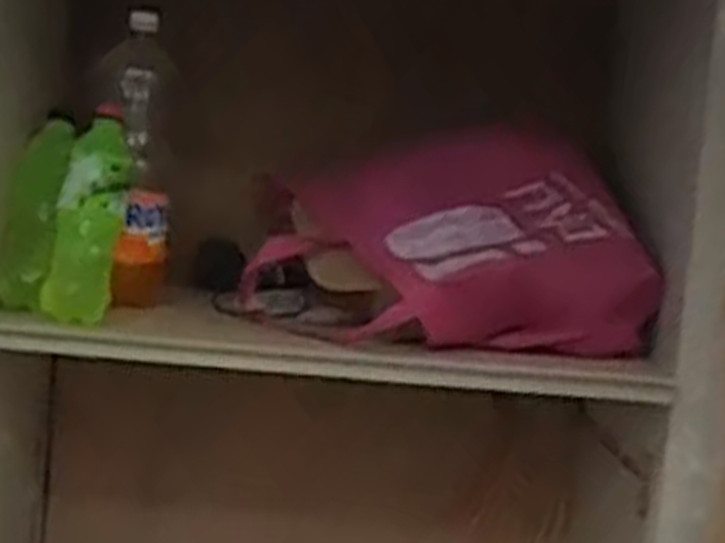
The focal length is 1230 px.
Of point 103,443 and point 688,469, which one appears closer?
point 688,469

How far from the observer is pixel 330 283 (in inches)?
48.62

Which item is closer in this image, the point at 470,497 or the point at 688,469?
the point at 688,469

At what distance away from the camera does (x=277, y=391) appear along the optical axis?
1467mm

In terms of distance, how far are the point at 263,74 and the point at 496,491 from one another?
71.3 cm

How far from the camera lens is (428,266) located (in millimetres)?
1232

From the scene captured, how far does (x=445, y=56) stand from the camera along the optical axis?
1.544 metres

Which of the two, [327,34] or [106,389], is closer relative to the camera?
[106,389]

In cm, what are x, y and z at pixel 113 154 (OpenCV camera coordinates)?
(-24.4, -11.5, 119.4)

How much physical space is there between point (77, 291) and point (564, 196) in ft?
1.648

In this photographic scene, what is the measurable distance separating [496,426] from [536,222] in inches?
9.90

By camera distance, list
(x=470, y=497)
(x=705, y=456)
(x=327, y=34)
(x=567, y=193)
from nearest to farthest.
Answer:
(x=705, y=456) < (x=567, y=193) < (x=470, y=497) < (x=327, y=34)

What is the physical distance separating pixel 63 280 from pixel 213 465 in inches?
17.63

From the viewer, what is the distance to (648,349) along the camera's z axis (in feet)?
4.086

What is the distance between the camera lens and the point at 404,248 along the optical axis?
4.184 ft

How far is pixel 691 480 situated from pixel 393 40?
2.378ft

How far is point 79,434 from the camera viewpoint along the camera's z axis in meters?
1.546

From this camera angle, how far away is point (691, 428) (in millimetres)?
1173

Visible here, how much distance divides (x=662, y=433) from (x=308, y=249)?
0.391 m

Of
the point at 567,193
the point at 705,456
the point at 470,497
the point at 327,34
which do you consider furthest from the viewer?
the point at 327,34

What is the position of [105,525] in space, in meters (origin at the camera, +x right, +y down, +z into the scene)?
(-0.334, 0.330, 1.588)

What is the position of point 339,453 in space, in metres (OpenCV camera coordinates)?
(-0.028, 0.218, 1.481)

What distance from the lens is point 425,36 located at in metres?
1.584
